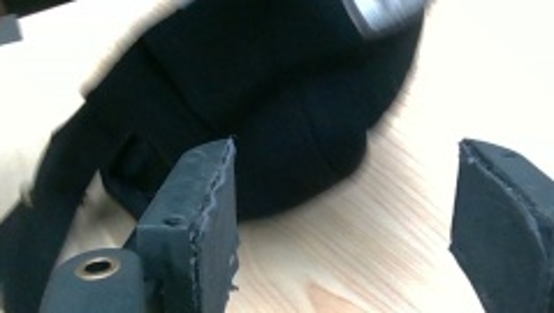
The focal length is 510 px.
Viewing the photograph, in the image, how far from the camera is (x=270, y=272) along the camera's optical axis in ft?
0.744

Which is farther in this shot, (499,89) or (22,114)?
(22,114)

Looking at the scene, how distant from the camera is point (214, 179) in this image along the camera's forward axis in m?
0.085

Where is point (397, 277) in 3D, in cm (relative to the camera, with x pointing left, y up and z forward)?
(-5.3, -5.3, 21.9)

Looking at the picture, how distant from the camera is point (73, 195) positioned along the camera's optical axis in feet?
0.712

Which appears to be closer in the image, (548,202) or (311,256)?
(548,202)

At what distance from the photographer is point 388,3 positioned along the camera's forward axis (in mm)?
122

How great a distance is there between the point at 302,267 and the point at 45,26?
31.7cm

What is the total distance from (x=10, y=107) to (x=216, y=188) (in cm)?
30.4

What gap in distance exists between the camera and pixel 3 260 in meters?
0.234

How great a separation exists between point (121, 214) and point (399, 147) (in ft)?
0.496

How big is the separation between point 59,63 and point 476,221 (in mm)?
352

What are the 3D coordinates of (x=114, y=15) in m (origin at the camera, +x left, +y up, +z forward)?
(0.134, 0.118, 0.423)

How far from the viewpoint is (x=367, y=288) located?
0.216 meters

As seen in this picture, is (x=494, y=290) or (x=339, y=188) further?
(x=339, y=188)

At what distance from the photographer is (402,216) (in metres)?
0.242

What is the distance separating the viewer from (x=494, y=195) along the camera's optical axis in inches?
3.25

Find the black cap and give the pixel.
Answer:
(277,86)
